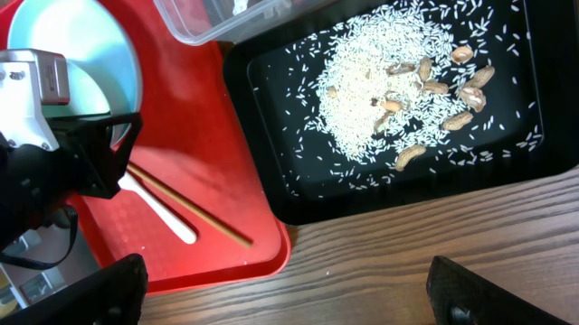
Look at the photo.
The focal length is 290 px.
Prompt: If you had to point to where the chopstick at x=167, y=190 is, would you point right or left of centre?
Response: left

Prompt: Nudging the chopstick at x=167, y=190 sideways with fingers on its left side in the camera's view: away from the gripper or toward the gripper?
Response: toward the gripper

